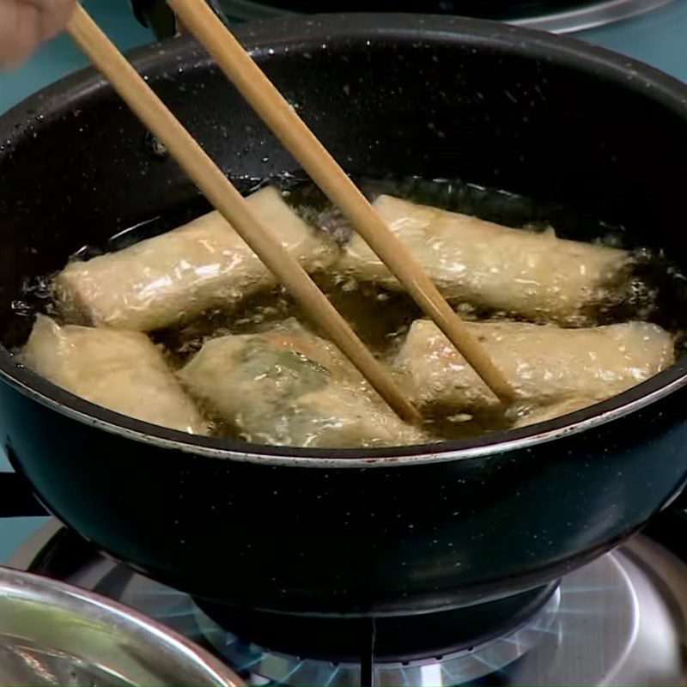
Need depth of the golden brown spring roll seen at (492, 262) from the camera.
[a] 637 mm
[b] 1331 mm
a
Need depth of the spot at (622, 85) from the camera.
[a] 892 mm
[b] 613 mm
b
Need depth of the spot at (78, 259) from the camera.
[a] 641 mm
[b] 2993 mm
[c] 297 mm
[d] 1385 mm
a
Need depth of the spot at (1, 129) from the camera.
[a] 351 mm
[b] 586 mm
b
Need depth of the spot at (517, 391) from the camera.
[a] 316 mm
[b] 1100 mm
[c] 590 mm
[d] 2050 mm
c
The spot at (78, 259) to the golden brown spring roll seen at (492, 262), how far?
[a] 236 mm
[b] 154 mm
b
